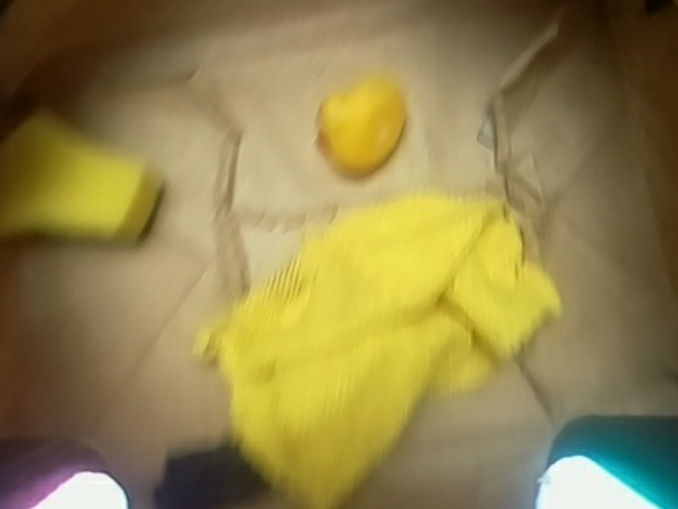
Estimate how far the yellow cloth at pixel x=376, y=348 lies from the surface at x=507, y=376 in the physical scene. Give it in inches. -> Approximately 2 inches.
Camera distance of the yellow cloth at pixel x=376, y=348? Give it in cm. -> Approximately 17 centimeters.
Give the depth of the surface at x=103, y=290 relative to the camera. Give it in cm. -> Approximately 19 centimeters.
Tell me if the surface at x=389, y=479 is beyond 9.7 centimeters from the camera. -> Yes.
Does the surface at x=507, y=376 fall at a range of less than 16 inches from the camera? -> Yes.
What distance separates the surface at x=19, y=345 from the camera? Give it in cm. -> Approximately 18 centimeters.
